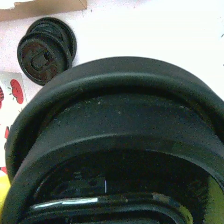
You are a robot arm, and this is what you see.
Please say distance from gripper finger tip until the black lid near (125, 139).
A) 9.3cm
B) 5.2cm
B
